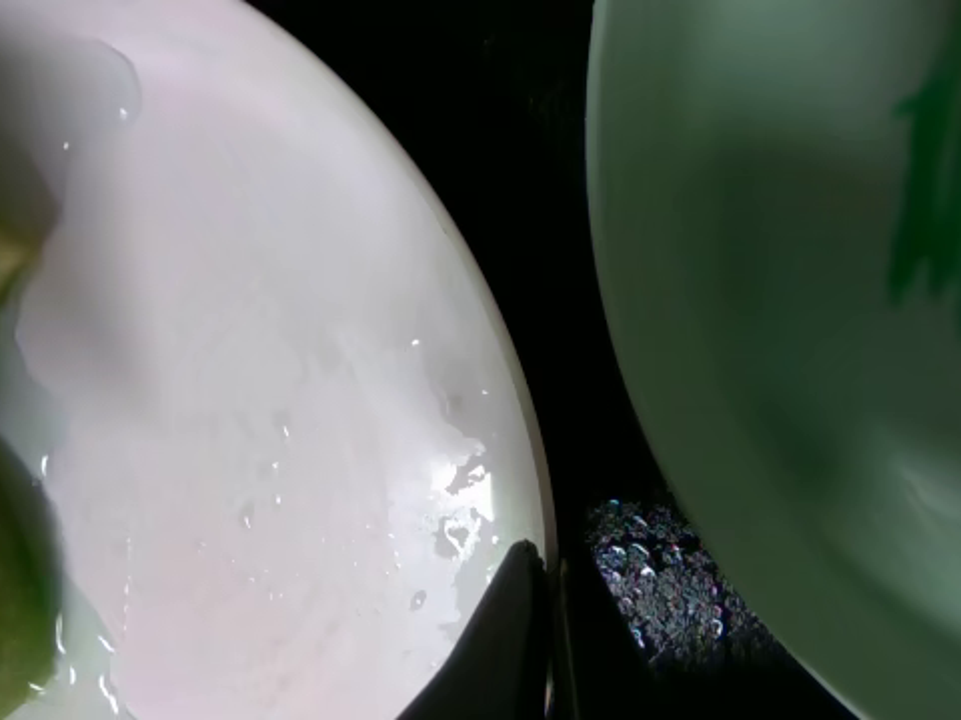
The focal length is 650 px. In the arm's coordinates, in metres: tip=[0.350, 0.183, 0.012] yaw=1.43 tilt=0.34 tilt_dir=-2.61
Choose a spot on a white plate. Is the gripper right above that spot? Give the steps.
White plate: at (259, 399)
Going straight down, the gripper lands at: (563, 533)
Offset right in the image ≈ -0.058 m
Offset up in the image ≈ 0.022 m
Image right, in the arm's axes = (cos(yaw), sin(yaw)) = (cos(1.43), sin(1.43)) = (0.140, 0.990)
Image up, in the arm's axes = (-sin(yaw), cos(yaw)) = (-0.990, 0.140)
Move = offset right * image right + offset up * image up = -0.058 * (0.140, 0.990) + 0.022 * (-0.990, 0.140) = (-0.030, -0.054) m
New position = tip + move = (0.350, 0.183) + (-0.030, -0.054) = (0.320, 0.129) m
Distance to move = sqrt((-0.030)^2 + (-0.054)^2) = 0.062 m
Lined up (within 0.02 m)? 0.062 >= 0.02, so no
